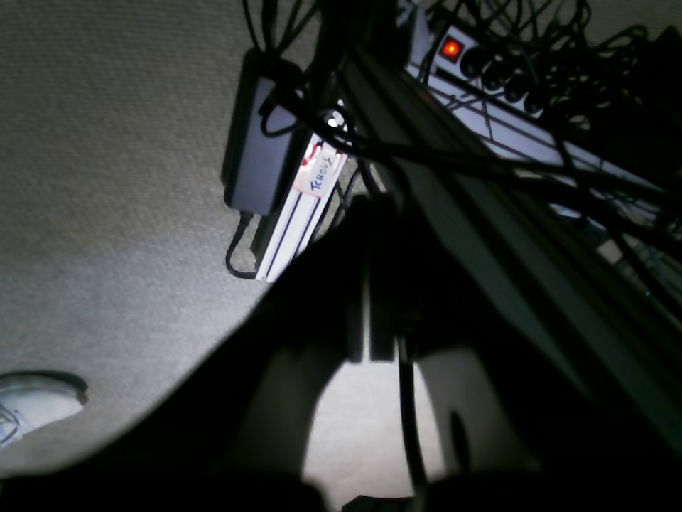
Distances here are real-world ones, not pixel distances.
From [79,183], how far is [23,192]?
0.270 feet

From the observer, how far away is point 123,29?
20.88 inches

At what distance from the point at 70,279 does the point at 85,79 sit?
36.0cm

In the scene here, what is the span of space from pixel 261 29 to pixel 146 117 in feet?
0.689

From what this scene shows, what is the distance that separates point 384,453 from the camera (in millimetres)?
1095

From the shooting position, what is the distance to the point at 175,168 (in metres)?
0.646

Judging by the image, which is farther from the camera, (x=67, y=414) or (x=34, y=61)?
(x=67, y=414)

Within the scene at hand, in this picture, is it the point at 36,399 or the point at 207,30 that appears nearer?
the point at 207,30

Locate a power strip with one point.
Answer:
(469, 87)

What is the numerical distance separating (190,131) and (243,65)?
0.131m

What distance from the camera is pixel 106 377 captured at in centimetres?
89.2

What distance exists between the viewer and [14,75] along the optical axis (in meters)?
0.550

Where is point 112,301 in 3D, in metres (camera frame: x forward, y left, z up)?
(0.779, 0.427, -0.087)

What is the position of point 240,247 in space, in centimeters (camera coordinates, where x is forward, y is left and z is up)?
(73.8, 18.2, 1.5)

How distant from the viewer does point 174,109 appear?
59.3 cm

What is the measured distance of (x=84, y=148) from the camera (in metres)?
0.612

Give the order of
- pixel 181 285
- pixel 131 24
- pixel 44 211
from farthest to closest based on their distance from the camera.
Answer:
1. pixel 181 285
2. pixel 44 211
3. pixel 131 24

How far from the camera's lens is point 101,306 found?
783 millimetres
